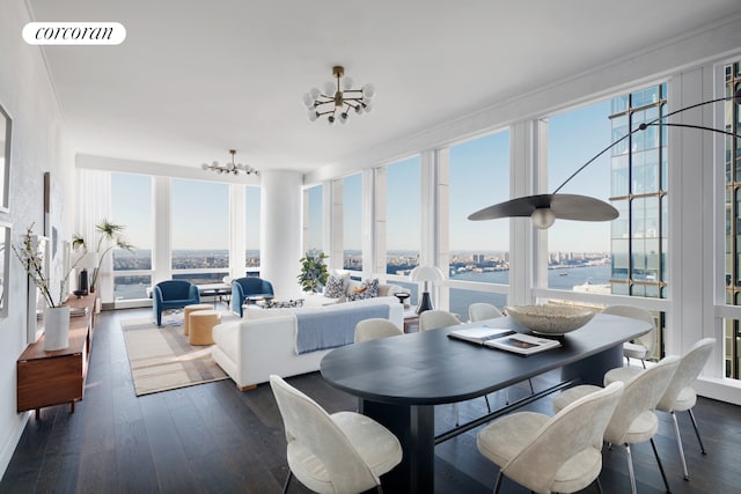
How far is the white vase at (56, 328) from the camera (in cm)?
288.9
